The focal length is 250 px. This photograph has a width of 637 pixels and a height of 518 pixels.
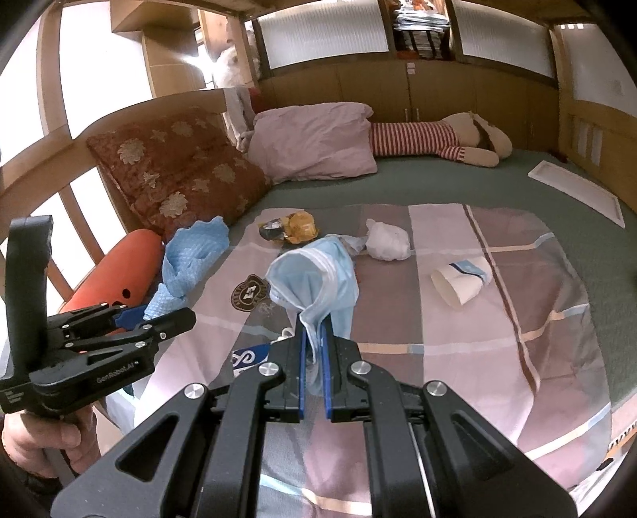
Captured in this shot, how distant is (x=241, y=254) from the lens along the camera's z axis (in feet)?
1.752

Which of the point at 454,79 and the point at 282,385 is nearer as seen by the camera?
the point at 282,385

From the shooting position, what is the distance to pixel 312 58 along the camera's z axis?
105.5 cm

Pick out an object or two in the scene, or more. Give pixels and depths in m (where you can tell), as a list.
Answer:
- white paper cup (462,281): 0.305 m
- crumpled pale blue face mask (315,275)
- white wadded tissue (388,239): 0.405 m

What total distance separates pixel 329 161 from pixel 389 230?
0.476m

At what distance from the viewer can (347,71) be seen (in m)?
1.017

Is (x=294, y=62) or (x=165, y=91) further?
(x=165, y=91)

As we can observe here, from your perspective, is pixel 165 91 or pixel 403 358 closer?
pixel 403 358

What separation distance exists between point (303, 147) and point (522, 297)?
0.810 metres

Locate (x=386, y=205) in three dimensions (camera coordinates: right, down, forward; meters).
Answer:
(0.181, -0.137, 0.600)

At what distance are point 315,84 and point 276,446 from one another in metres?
1.461

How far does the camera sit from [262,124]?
34.69 inches

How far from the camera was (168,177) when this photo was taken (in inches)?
20.37

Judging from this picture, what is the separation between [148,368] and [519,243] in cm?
60.0

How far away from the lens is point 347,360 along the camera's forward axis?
86 millimetres

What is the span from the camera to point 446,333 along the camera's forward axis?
0.290 meters

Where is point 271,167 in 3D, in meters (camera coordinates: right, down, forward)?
(-0.163, -0.333, 0.842)

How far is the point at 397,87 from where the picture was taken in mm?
1008
